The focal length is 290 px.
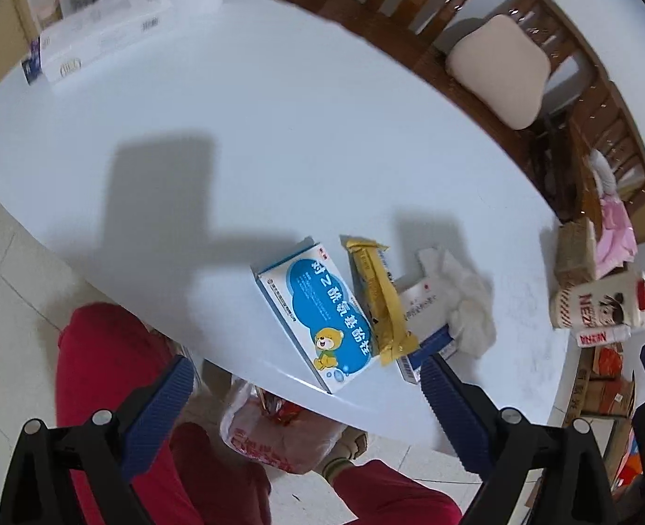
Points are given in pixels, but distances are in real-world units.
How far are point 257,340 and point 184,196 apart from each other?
0.14 meters

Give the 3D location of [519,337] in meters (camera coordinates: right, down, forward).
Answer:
(0.286, 0.104, 0.332)

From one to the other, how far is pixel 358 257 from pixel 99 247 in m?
0.23

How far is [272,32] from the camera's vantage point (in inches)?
11.83

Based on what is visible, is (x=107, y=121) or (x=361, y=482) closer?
(x=107, y=121)

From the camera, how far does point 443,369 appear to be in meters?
0.09

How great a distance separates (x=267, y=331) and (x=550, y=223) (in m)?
0.56

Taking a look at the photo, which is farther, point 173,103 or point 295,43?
point 295,43

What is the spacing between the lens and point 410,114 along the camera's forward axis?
0.34 m

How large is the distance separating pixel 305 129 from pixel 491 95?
3.161ft

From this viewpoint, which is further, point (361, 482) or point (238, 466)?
point (238, 466)

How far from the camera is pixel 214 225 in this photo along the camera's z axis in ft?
0.75

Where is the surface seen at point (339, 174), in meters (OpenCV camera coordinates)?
(0.017, -0.088, 0.279)

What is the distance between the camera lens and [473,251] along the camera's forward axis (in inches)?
12.81

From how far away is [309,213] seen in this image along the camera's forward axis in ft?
0.85

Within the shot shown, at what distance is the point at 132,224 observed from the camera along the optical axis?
204mm

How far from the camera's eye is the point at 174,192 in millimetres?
221

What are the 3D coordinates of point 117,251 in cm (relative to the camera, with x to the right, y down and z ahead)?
(-17.1, -1.1, 19.6)

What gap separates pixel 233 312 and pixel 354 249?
116 millimetres

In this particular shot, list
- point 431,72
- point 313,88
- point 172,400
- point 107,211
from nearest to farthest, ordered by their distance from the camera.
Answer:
point 172,400
point 107,211
point 313,88
point 431,72

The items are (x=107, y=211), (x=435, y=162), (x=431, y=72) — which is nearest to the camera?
(x=107, y=211)

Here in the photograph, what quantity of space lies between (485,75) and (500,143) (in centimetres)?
26.1

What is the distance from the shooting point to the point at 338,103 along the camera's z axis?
0.30m
